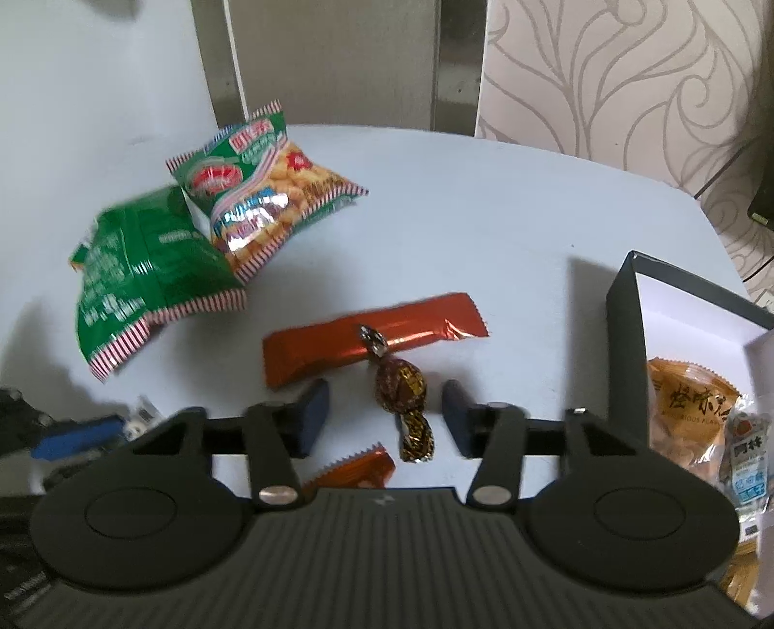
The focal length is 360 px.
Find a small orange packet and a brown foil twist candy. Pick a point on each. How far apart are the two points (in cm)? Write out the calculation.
Small orange packet: at (356, 470), depth ~ 14.6 cm
Brown foil twist candy: at (402, 387), depth ~ 16.0 cm
Difference across the image ~ 4.0 cm
Depth difference = 16.0 - 14.6 = 1.4 cm
Distance = sqrt(difference across the image**2 + depth difference**2) = sqrt(4.0**2 + 1.4**2) = 4.2 cm
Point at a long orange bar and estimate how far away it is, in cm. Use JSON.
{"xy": [322, 348], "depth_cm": 18.0}
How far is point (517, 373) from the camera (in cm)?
18.1
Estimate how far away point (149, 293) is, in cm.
16.7
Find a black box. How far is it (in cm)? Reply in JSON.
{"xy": [624, 329], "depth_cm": 16.8}
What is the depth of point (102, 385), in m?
0.17
